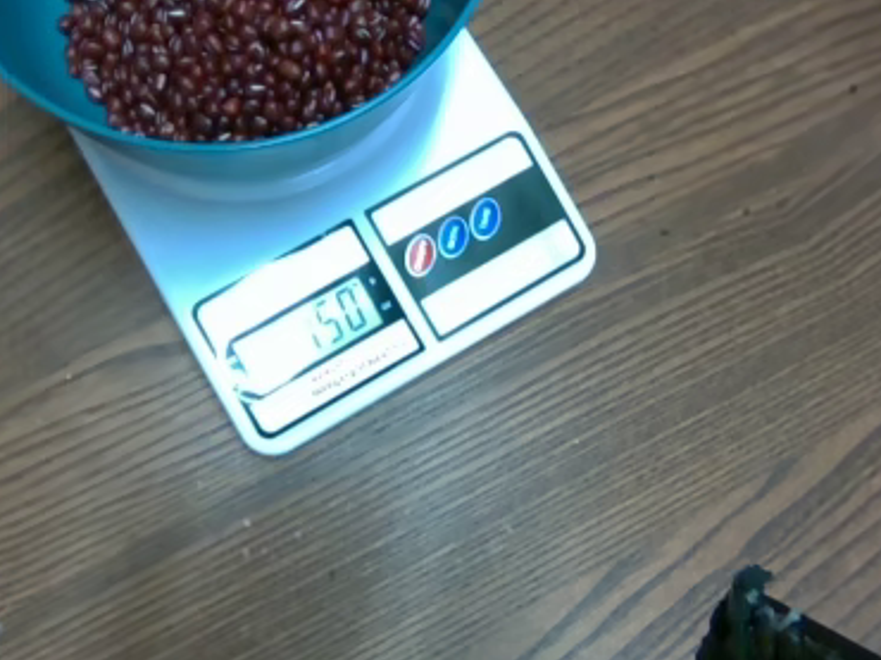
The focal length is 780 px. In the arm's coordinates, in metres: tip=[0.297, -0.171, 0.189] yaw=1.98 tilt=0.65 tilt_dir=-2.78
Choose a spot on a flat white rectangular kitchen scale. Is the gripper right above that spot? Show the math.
Flat white rectangular kitchen scale: pixel (505, 137)
Where the gripper would land: (327, 545)
Offset right in the picture ~ 0.065 m
Offset up in the picture ~ 0.154 m
Picture right, in the arm's axes = (cos(yaw), sin(yaw)) = (cos(1.98), sin(1.98)) = (-0.398, 0.917)
Picture up, in the arm's axes = (-sin(yaw), cos(yaw)) = (-0.917, -0.398)
Move = offset right * picture right + offset up * picture up = 0.065 * (-0.398, 0.917) + 0.154 * (-0.917, -0.398) = (-0.167, -0.002) m
Goal = tip + move = (0.297, -0.171) + (-0.167, -0.002) = (0.130, -0.173) m
Distance to move = sqrt((-0.167)**2 + (-0.002)**2) = 0.167 m
Lined up (within 0.02 m)? 0.167 >= 0.02, so no
